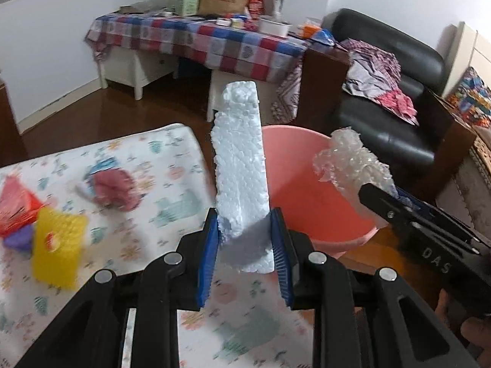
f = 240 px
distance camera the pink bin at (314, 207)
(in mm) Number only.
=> 430
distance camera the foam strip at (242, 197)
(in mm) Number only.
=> 116
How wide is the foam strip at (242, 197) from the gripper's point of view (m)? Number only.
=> 0.025
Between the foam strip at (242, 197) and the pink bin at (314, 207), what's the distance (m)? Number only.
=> 0.350
